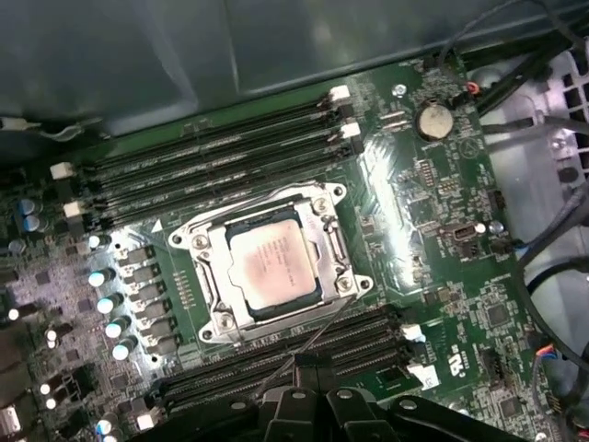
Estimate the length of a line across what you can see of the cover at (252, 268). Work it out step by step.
Physical size ≈ 8.3 cm
Endpoints: (201, 285), (344, 239)
Apparent size = sqrt((344 - 201)^2 + (285 - 239)^2) = 150 px
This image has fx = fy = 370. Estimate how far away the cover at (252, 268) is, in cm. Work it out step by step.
Distance = focal length * physical size / apparent size = 370 * 8.3 / 150 = 20.5 cm
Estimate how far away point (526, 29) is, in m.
0.224
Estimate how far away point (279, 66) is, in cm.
17.6
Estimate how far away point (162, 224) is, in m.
0.202
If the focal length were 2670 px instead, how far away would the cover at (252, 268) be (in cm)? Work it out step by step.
Distance = focal length * physical size / apparent size = 2670 * 8.3 / 150 = 147.7 cm
